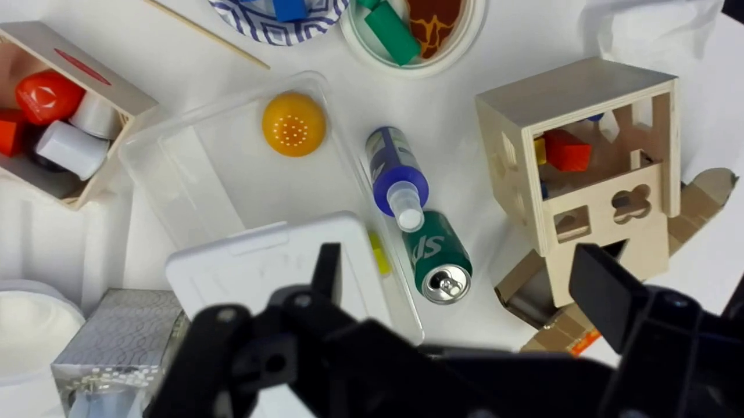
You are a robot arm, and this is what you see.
viewer distance to the green can - 46 cm
viewer distance to the cap - 35 cm
